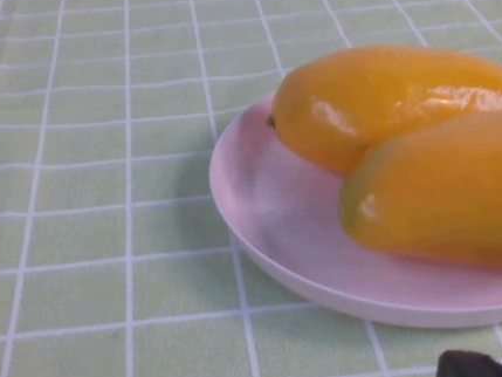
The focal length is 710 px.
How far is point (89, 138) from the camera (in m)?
0.402
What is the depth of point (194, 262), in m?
0.321
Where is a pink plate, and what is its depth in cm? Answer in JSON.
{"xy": [275, 198], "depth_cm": 34.8}
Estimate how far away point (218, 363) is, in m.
0.277
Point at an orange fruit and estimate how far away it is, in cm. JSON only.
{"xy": [356, 97], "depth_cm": 31.7}
